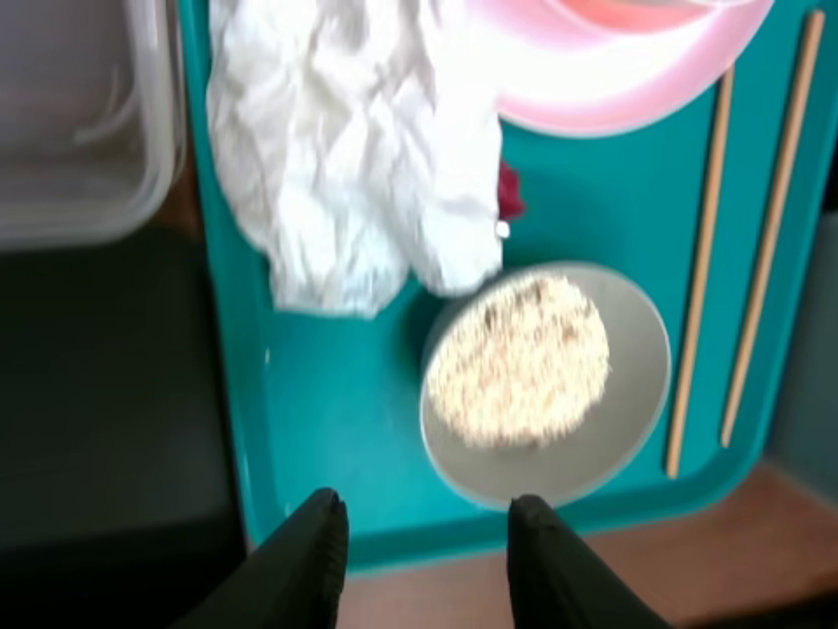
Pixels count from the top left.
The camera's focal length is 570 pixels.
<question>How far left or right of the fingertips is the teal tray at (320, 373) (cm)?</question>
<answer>left by 5.2</answer>
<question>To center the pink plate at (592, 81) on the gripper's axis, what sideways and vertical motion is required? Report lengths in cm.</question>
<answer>right by 7.2 and up by 5.5</answer>
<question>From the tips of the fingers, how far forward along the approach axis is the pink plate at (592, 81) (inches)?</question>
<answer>7.9</answer>
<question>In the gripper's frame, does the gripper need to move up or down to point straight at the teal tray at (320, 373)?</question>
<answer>down</answer>
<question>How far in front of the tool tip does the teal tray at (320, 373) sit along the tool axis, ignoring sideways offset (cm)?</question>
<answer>16.1</answer>
